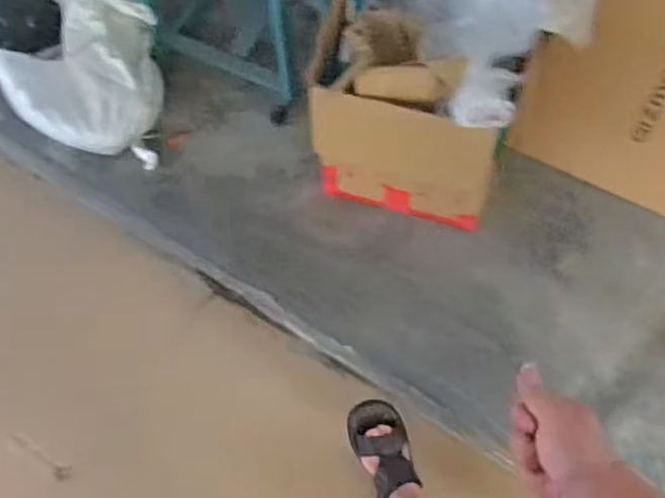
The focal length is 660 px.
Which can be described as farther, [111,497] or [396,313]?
[111,497]

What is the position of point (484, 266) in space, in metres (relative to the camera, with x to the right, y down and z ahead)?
(0.360, 0.040, 1.526)

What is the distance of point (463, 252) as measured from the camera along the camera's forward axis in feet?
5.020

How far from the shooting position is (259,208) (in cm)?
160.0

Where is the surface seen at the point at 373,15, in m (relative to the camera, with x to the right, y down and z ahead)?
(0.083, -0.469, 1.310)

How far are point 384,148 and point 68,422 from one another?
1232mm

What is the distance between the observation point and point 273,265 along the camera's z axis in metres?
1.592

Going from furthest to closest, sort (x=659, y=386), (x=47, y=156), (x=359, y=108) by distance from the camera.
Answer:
(x=47, y=156) > (x=359, y=108) > (x=659, y=386)

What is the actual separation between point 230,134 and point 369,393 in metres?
0.691

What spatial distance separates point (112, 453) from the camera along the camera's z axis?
1.964 metres

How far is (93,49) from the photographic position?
5.189 feet

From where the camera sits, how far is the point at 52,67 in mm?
1566

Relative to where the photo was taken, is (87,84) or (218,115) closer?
(87,84)

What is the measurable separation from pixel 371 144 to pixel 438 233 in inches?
10.56

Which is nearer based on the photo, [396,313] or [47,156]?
[396,313]

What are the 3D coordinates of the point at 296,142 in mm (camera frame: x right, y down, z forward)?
(-85, -267, 1657)

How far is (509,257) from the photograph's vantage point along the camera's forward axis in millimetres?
1519

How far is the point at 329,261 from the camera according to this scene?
1.572m

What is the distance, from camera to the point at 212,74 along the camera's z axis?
1824mm

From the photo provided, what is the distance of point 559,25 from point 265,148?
0.740 meters

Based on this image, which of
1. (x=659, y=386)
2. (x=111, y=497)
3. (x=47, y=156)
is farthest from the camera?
(x=111, y=497)

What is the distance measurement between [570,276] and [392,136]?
53.3cm

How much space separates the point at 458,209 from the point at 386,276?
9.08 inches
